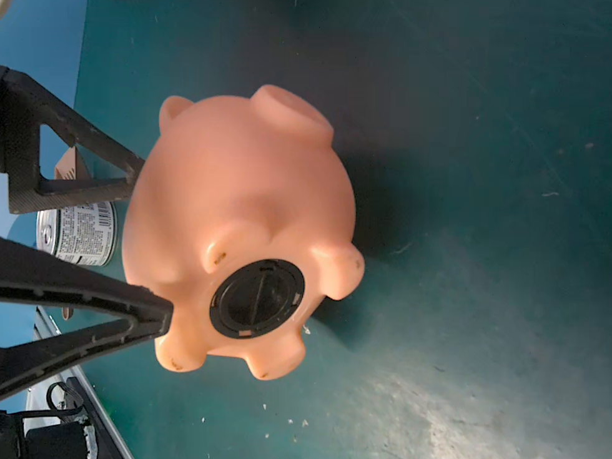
Does the piggy bank near <238, 222> surpass 3 in in width?
Answer:
yep
